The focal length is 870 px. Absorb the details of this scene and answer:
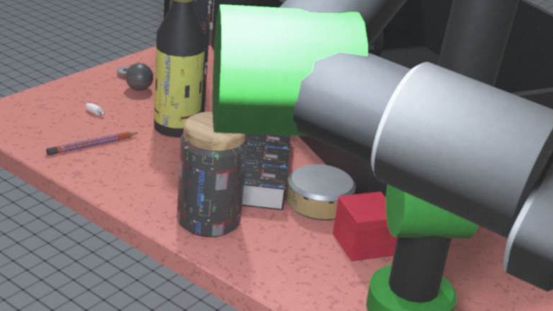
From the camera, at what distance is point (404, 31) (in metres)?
1.66

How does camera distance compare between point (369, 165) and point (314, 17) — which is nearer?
point (314, 17)

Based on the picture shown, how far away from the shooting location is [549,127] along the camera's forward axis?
39.8 cm

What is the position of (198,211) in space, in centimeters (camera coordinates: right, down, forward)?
(-8.9, 6.4, 98.8)

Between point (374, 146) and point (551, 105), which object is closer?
point (374, 146)

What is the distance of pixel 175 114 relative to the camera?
1.20 m

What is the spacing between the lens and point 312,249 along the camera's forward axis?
1.01 meters

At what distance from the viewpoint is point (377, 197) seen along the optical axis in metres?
1.02

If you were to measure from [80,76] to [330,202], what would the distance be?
516 millimetres

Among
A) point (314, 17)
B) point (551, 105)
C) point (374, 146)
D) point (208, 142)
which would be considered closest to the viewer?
point (374, 146)

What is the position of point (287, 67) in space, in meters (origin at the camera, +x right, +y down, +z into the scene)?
(0.006, -0.045, 0.441)

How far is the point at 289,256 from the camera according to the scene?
992 mm

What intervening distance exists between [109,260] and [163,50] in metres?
1.33

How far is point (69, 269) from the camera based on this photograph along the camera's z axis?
2.33 metres

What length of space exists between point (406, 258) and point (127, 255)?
1641 mm

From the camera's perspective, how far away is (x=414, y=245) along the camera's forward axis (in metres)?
0.85

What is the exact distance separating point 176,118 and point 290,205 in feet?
0.75
